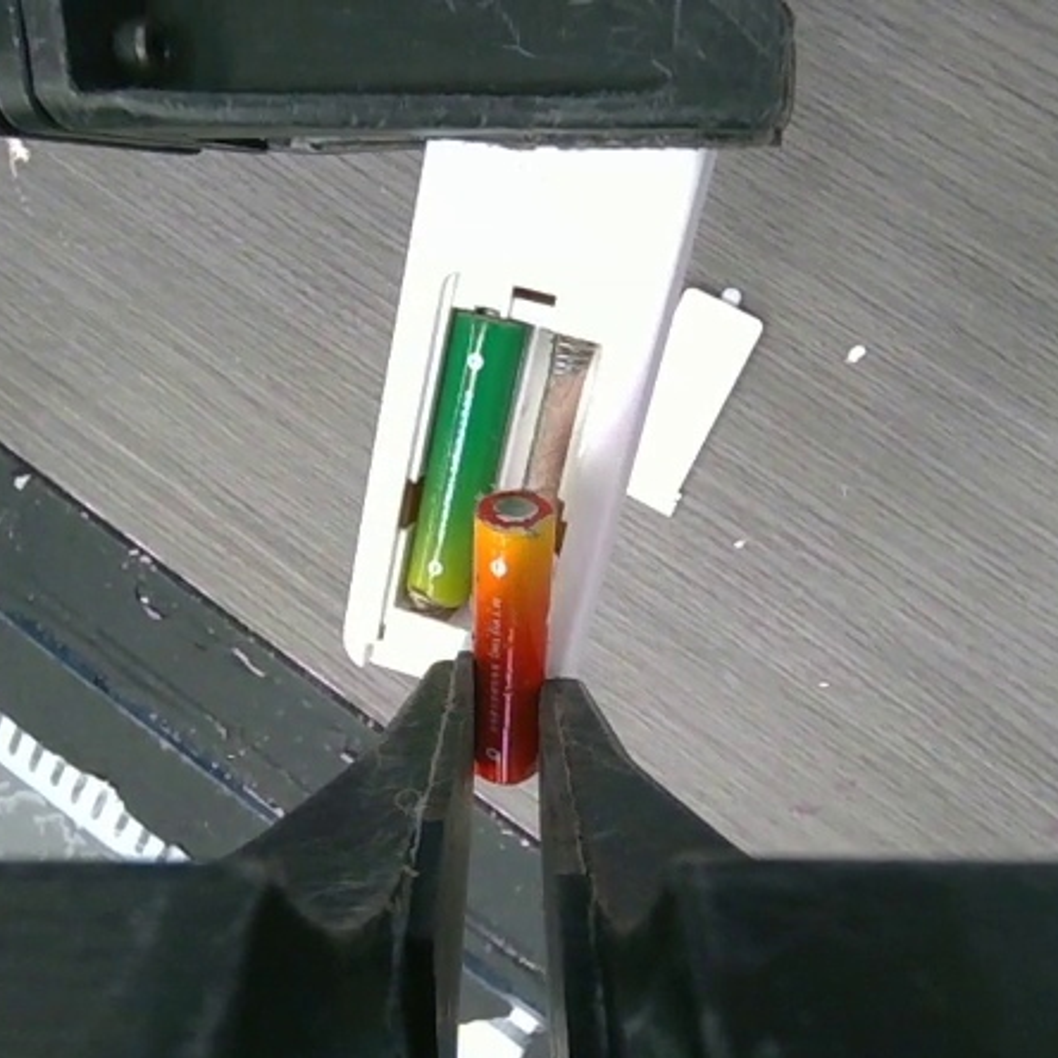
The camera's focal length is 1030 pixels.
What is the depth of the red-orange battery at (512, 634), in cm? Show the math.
Real span ≈ 4.0 cm
Endpoints: (508, 783), (516, 492)
Span in pixels = √((516 - 508)² + (783 - 492)²) = 291 px
Depth = focal length × real span / span in pixels = 1030 × 4.0 / 291 = 14.2 cm
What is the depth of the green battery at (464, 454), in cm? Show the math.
Real span ≈ 4.2 cm
Endpoints: (434, 608), (492, 316)
Span in pixels = √((492 - 434)² + (608 - 316)²) = 298 px
Depth = focal length × real span / span in pixels = 1030 × 4.2 / 298 = 14.5 cm
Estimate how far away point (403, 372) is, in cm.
14.1
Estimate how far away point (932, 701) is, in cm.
29.9
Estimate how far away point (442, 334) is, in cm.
14.0
